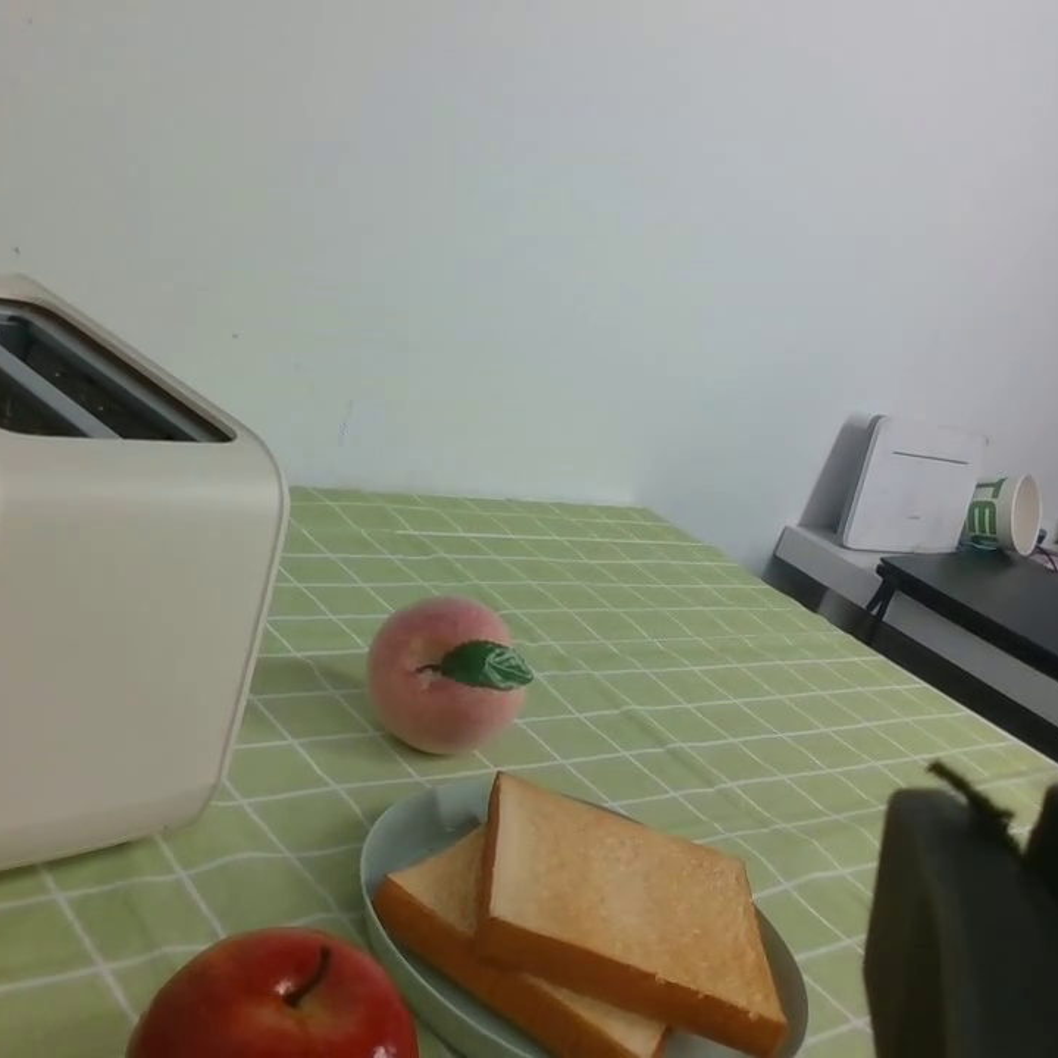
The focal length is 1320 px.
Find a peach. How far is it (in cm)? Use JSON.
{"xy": [450, 673], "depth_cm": 62.4}
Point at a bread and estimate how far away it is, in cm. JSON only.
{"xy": [613, 901], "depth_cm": 51.8}
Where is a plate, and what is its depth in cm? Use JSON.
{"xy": [437, 817], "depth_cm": 58.0}
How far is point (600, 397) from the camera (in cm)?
112.9
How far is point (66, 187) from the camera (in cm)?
76.0
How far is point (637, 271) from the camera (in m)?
1.084
